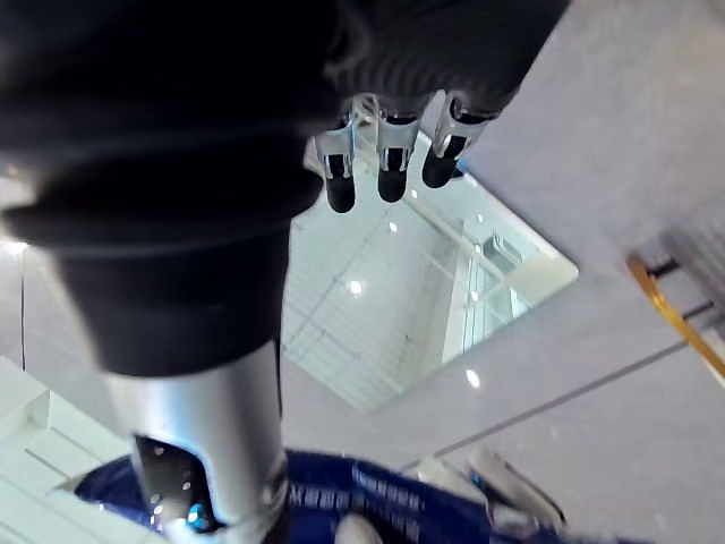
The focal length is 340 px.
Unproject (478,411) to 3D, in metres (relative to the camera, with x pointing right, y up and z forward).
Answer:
(0.285, -0.293, 0.787)

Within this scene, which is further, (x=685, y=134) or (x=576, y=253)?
(x=576, y=253)

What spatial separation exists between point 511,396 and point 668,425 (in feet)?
0.954

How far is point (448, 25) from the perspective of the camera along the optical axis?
49mm

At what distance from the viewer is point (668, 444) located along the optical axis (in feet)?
2.260

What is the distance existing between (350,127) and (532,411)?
2.634 ft

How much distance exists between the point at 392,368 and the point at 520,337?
0.894 feet

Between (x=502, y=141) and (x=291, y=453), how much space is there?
1.605 ft

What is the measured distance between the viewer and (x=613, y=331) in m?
0.594

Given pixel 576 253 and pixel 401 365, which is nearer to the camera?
pixel 576 253

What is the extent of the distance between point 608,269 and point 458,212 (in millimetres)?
251

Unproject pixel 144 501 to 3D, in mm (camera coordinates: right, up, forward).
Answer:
(-104, -108, 169)

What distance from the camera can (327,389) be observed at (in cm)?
86.9

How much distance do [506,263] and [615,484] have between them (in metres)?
0.643

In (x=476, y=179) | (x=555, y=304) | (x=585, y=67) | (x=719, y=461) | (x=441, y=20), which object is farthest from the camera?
(x=719, y=461)

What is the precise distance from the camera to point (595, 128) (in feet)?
1.481

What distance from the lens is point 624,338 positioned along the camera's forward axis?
1.951 ft

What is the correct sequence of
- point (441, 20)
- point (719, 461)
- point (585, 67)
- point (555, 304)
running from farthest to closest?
point (719, 461) → point (555, 304) → point (585, 67) → point (441, 20)

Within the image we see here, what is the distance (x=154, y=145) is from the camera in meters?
0.038

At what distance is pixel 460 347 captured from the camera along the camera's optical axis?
2.269 feet

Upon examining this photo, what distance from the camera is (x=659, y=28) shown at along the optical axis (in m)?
0.375

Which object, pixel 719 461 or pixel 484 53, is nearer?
pixel 484 53

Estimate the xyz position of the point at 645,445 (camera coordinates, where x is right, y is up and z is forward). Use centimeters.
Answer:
(60.3, -33.6, 70.5)
